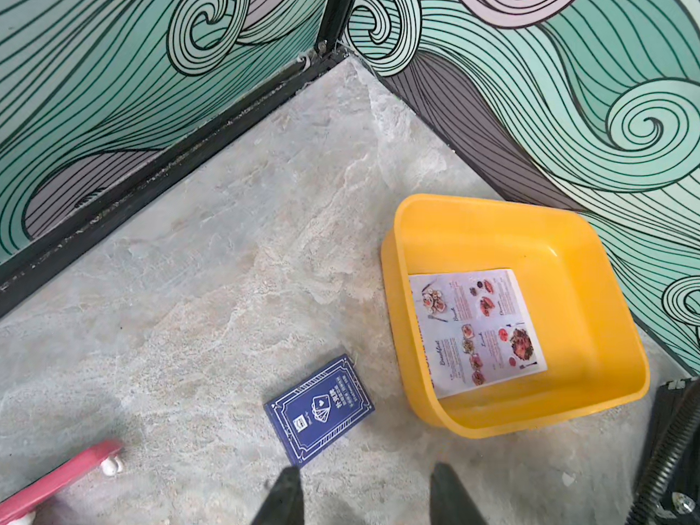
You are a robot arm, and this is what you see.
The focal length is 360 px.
the dark blue card how wide
Report lengths in mm. No need to be exact.
~59 mm
Which one is closer to the lens, the lavender SPECIAL MENU sheet @ (482, 348) or the dark blue card, in this image?
The dark blue card
Estimate the actual length of the dark blue card. Report lengths in mm. No need to be exact.
~88 mm
Give the depth of the yellow tray relative to the camera. Report lengths in mm. No need to be exact.
~499 mm
